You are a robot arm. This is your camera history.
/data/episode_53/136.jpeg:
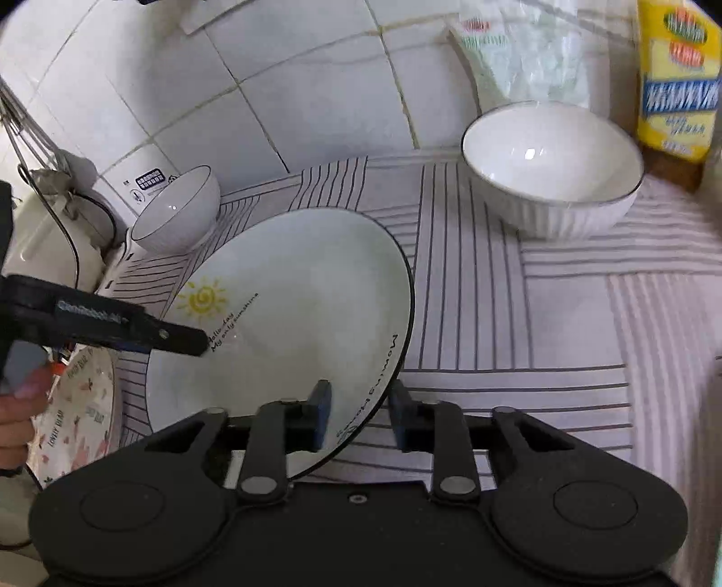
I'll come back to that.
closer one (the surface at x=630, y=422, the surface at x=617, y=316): the surface at x=630, y=422
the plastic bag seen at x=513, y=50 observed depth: 17.1cm
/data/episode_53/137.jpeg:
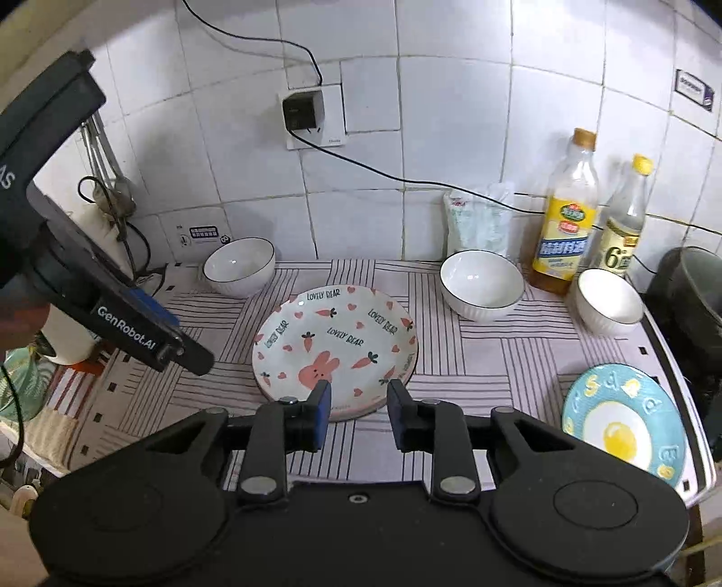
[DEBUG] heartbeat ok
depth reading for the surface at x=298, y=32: 31.9cm
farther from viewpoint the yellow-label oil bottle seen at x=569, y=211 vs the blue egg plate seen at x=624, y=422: the yellow-label oil bottle
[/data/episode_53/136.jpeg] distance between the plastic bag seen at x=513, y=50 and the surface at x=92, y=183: 60.2cm
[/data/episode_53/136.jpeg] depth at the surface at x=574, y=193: 20.6cm
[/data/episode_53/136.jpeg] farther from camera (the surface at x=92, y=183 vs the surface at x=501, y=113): the surface at x=92, y=183
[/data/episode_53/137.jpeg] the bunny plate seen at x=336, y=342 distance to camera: 43.6cm
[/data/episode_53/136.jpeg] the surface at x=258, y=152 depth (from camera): 36.8cm
